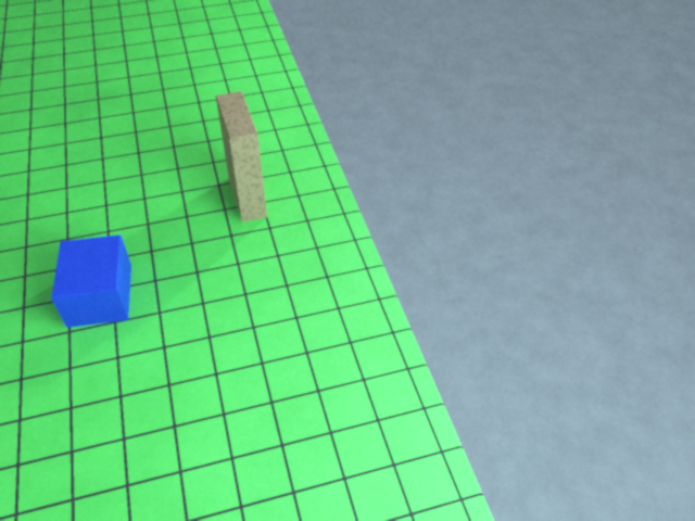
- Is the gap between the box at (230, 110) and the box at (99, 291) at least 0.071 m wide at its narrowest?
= yes
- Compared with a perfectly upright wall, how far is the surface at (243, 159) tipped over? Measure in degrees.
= 0
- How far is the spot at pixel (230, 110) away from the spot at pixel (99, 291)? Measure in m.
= 0.191
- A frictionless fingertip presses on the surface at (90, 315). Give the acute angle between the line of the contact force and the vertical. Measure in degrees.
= 90
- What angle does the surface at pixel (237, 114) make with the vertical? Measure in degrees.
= 90
